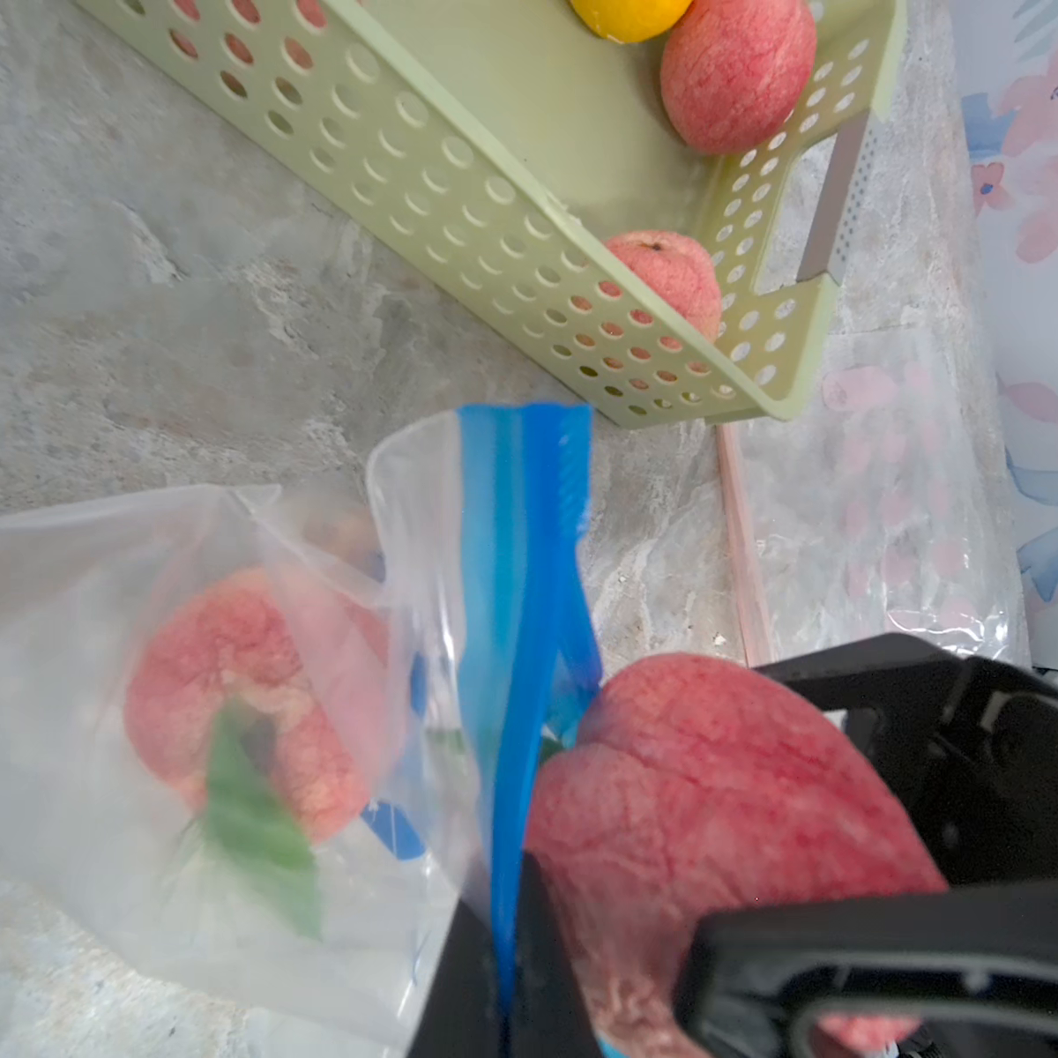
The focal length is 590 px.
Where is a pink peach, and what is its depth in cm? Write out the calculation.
Position in the image: (744, 46)
Edges: (660, 77), (809, 77)
Size in pixels = 809 - 660 = 149 px
True size ≈ 6.5 cm
Distance = focal length * true size / size in pixels = 590 * 6.5 / 149 = 25.7 cm
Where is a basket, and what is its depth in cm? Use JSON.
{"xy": [462, 119], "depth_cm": 15.2}
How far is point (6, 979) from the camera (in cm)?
16.5
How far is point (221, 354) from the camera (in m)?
0.195
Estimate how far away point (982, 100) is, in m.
0.488
